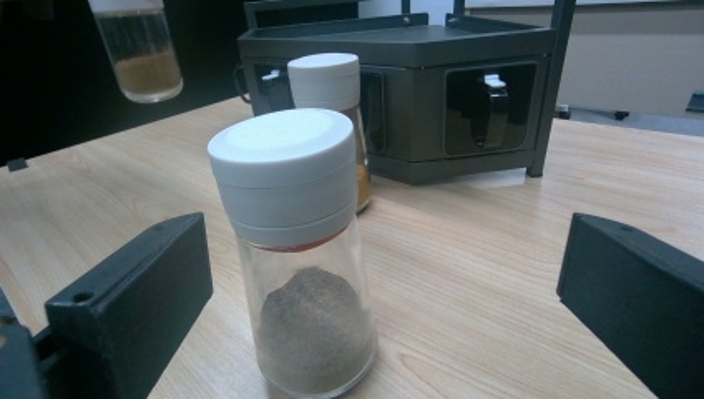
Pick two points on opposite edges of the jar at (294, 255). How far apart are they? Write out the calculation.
Actual span ≈ 5.4 cm
Edge pixels: (242, 262), (361, 247)
Span in pixels = √((361 - 242)² + (262 - 247)²) = 120 px
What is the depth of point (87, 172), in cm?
52.1
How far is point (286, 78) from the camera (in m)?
0.44
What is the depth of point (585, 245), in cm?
8.8
